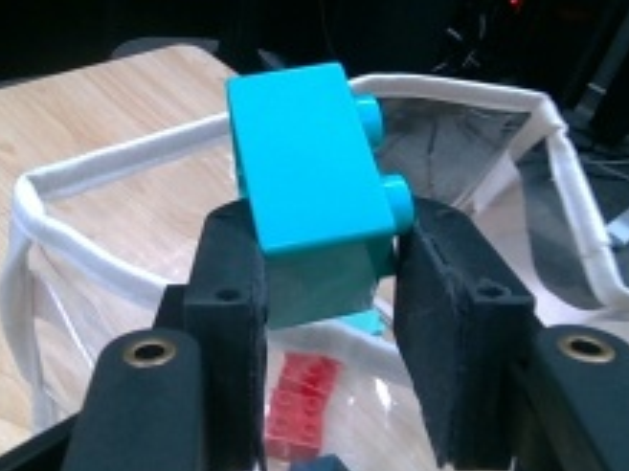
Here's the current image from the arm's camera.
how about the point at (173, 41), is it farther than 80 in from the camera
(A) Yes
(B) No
(B)
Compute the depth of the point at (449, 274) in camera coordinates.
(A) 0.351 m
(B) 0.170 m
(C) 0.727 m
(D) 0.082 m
(D)
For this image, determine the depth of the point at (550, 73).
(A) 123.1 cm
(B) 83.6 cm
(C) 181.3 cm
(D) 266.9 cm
(C)
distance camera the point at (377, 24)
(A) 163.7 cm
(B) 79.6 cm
(A)
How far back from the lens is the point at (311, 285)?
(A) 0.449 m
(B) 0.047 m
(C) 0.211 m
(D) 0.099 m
(D)
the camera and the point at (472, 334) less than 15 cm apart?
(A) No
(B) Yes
(B)
